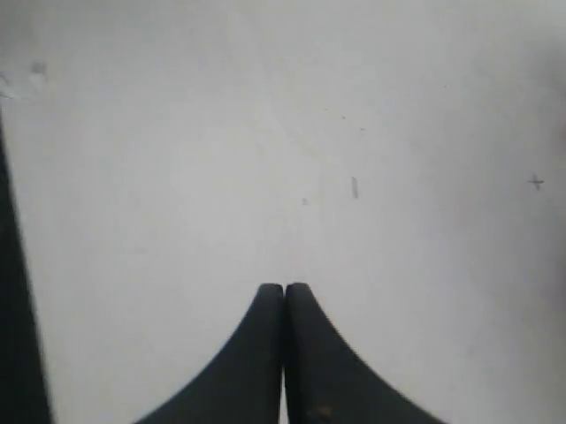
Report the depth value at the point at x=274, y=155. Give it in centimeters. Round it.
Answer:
Approximately 29 centimeters.
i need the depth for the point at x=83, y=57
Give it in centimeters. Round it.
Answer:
32 centimeters.
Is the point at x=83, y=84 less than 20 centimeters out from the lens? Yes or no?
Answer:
No.
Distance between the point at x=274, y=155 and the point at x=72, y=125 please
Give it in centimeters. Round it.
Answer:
Close to 14 centimeters.
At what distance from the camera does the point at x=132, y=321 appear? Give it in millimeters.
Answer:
It's about 270 millimeters away.
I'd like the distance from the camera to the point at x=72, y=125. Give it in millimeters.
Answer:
The point at x=72, y=125 sits about 307 millimeters away.
